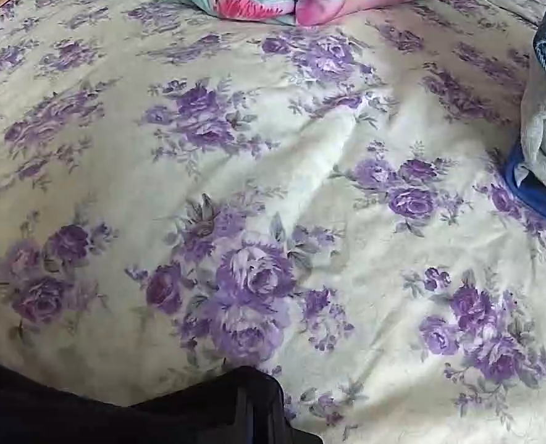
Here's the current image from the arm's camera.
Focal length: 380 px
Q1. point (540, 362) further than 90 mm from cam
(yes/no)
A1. yes

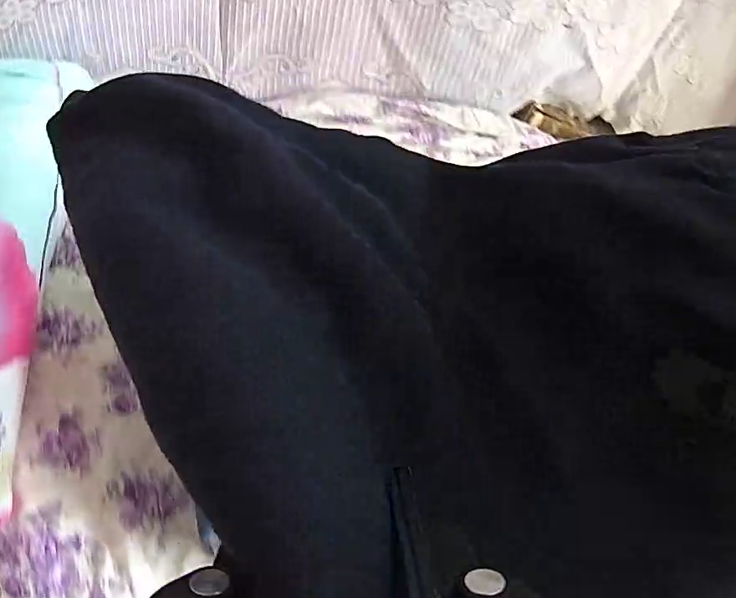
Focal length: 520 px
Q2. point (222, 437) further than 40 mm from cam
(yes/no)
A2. yes

